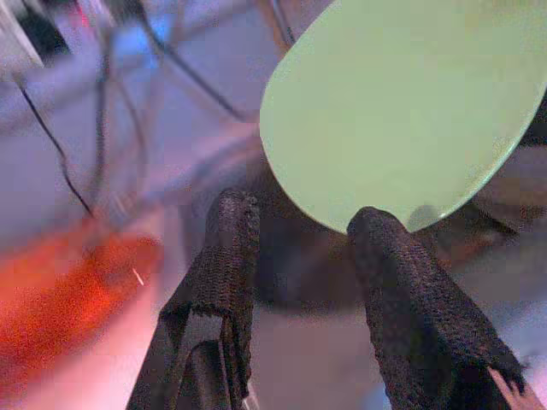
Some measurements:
1. Is it the surface at 80,81 or the surface at 238,251 that's farther from the camera?
(a) the surface at 80,81
(b) the surface at 238,251
a
2. please estimate depth for the surface at 107,48
(a) 1879 mm
(b) 915 mm
(c) 446 mm
c
3. Is the distance from the camera to the surface at 192,20 greater than the distance to the surface at 403,288?
(a) Yes
(b) No
a
4. Quick one: depth of the surface at 272,89?
(a) 188 mm
(b) 301 mm
b
5. What's the camera depth reading for the surface at 144,165?
(a) 276 mm
(b) 146 mm
(c) 522 mm
c
6. Compute the norm of the vector from the surface at 192,20 to the surface at 144,165.
(a) 122 mm
(b) 218 mm
b
7. Judging from the image, how far is the surface at 403,288 from the surface at 80,81?
(a) 508 mm
(b) 275 mm
a
8. How far is it from the surface at 272,89 over to the surface at 107,48?
(a) 74 mm
(b) 145 mm
(c) 281 mm
c
